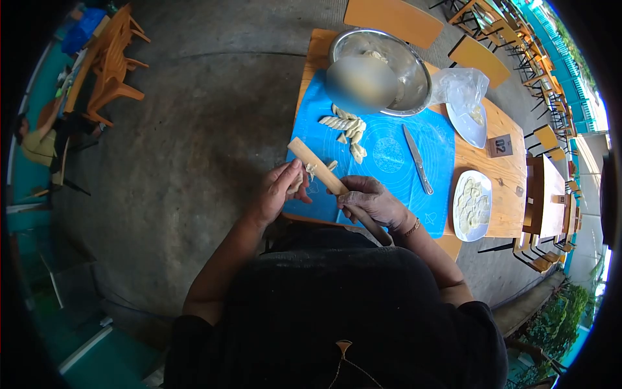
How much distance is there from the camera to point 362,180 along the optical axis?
0.333 metres

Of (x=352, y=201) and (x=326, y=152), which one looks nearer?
(x=352, y=201)

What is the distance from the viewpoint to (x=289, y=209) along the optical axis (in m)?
0.468

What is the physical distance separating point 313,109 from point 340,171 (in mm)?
170

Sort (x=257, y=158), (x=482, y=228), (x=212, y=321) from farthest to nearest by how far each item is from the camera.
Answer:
(x=257, y=158), (x=482, y=228), (x=212, y=321)

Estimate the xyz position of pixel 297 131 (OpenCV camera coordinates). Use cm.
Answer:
(-3.6, -16.4, 46.6)

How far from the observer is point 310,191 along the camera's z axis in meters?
0.476

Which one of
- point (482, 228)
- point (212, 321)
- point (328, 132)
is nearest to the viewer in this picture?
point (212, 321)

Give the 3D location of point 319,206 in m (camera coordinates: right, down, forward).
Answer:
(0.018, 0.017, 0.478)

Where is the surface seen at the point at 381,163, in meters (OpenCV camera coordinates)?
(0.180, -0.092, 0.490)

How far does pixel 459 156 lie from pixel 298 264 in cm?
61.9

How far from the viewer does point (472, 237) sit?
526 millimetres

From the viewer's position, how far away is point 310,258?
25.6cm

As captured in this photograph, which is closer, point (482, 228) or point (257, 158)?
point (482, 228)

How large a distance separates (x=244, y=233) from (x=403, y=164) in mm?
432

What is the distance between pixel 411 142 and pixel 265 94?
1061 millimetres

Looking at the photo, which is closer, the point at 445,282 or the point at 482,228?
the point at 445,282

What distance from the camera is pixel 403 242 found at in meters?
0.320

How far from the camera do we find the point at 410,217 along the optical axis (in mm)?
303

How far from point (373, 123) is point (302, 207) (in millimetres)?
289

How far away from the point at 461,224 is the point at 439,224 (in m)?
0.108

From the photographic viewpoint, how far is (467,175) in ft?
1.652

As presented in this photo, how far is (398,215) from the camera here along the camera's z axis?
0.984ft
